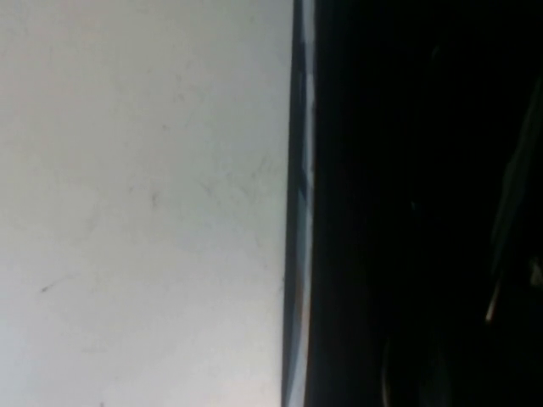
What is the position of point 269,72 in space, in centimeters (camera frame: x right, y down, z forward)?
(0.0, -3.9, 14.1)

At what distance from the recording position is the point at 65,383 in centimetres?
16.8

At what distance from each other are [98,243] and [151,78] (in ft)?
0.169

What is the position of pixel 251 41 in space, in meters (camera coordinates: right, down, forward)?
(-0.005, -0.047, 0.139)

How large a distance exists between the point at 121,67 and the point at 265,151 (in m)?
0.045

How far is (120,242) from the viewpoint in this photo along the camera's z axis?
155mm

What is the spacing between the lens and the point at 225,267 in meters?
0.157

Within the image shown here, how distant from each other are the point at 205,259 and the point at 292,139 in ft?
0.147

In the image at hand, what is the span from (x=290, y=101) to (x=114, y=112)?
1.93 inches

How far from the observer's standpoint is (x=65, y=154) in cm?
14.7

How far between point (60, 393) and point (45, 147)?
0.081m

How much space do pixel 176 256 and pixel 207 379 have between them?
44mm

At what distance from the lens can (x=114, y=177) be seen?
0.149 metres

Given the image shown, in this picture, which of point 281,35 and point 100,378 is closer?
point 281,35

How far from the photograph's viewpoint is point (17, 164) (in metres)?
0.148

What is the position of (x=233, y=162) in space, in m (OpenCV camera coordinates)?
(-0.010, -0.015, 0.148)

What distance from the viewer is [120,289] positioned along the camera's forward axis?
159 mm

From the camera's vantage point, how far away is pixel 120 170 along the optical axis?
0.149 m

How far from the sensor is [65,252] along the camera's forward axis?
15.5 cm

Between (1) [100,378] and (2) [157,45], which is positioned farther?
(1) [100,378]
